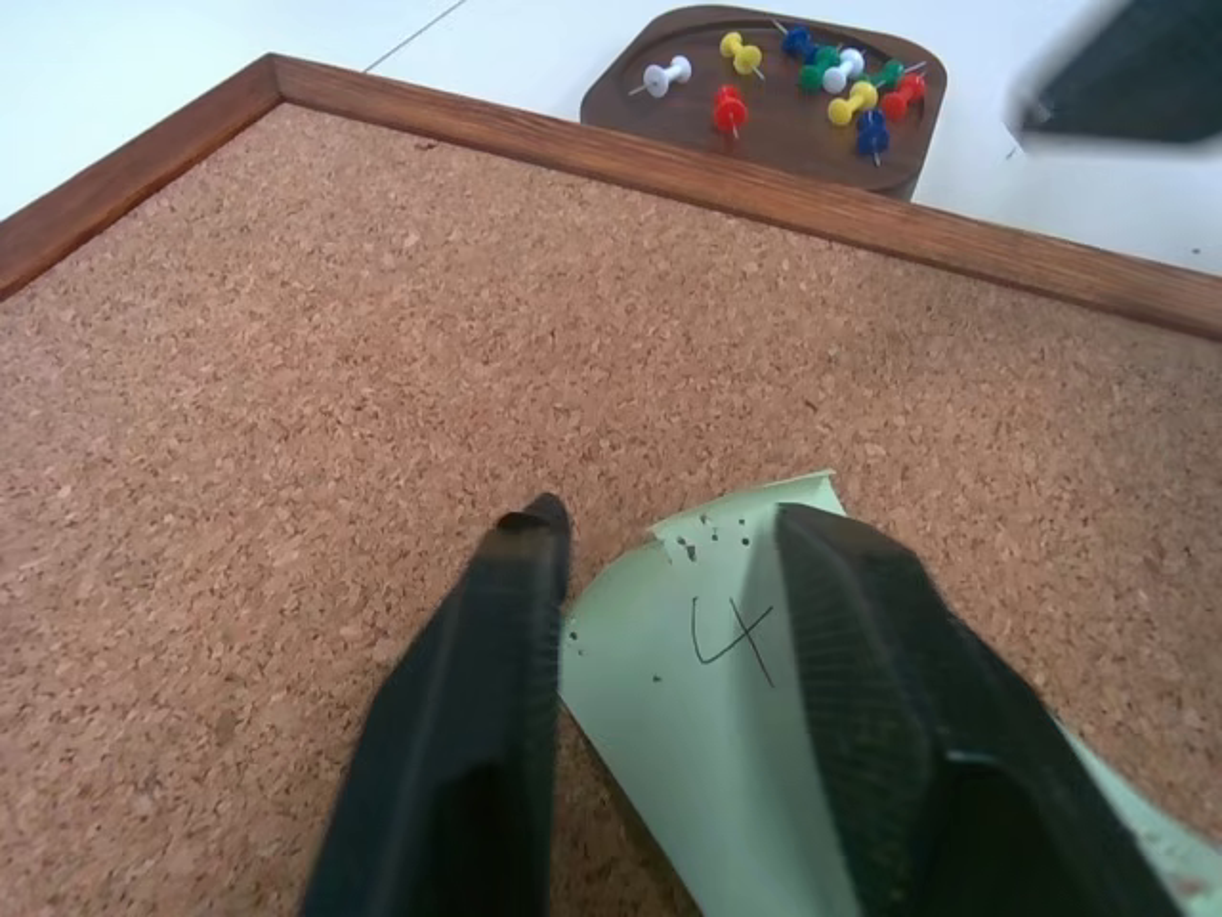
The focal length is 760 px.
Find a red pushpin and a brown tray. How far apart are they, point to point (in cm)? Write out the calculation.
Red pushpin: at (909, 90), depth ≈ 19.4 cm
Brown tray: at (791, 134), depth ≈ 18.5 cm
Difference in the image plane ≈ 3.7 cm
Depth difference = 19.4 - 18.5 = 0.9 cm
Distance = √(difference in the image plane² + depth difference²) = √(3.7² + 0.9²) = 3.8 cm
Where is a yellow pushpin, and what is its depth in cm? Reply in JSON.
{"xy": [863, 96], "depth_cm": 19.1}
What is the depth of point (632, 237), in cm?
15.7
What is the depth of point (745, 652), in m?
0.109
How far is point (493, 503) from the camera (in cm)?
11.4
